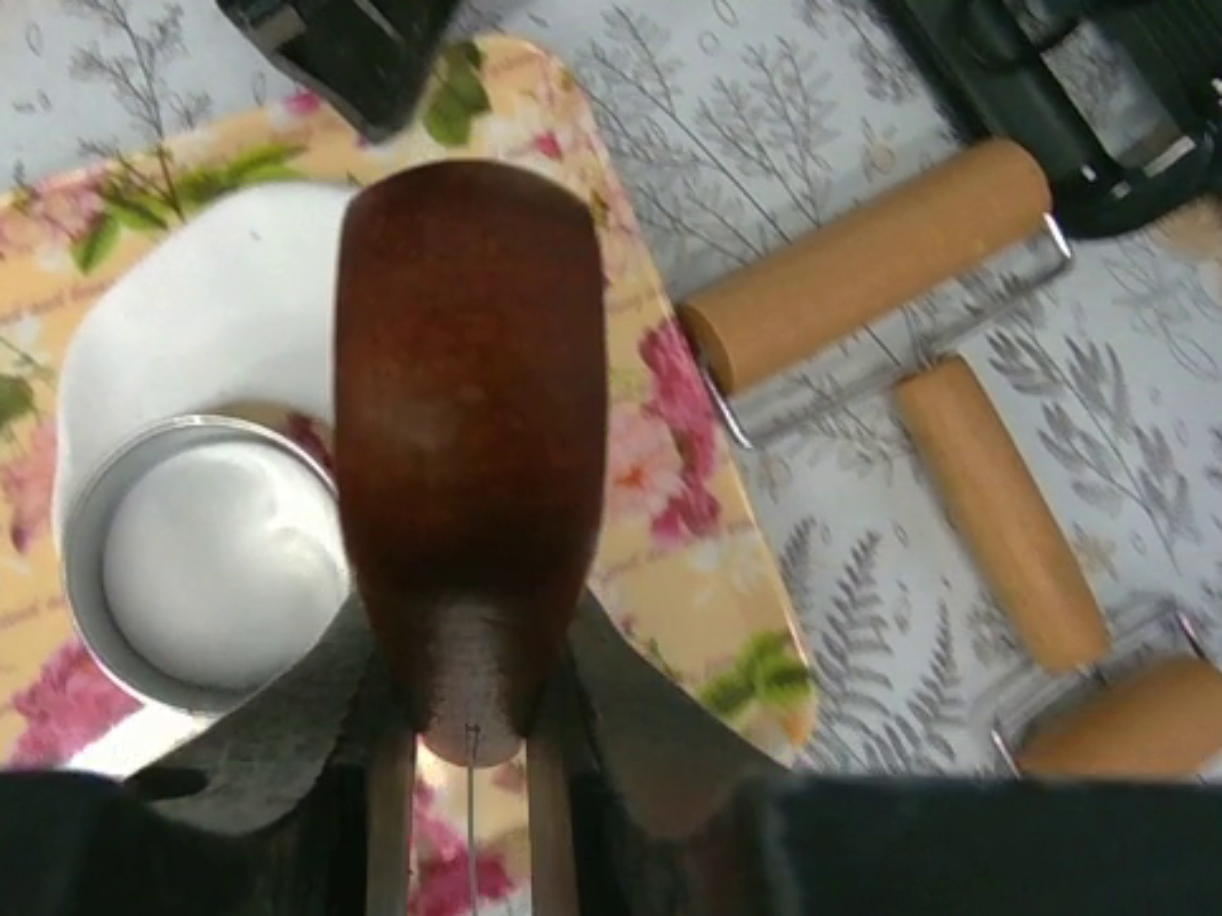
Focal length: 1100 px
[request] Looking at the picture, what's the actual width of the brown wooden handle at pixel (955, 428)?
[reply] That'd be about 2.3 cm.
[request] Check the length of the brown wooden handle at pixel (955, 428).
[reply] 9.0 cm or so.
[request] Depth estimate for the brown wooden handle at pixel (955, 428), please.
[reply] It's about 29.5 cm away.
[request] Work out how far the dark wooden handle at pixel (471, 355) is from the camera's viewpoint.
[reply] 6.1 cm.
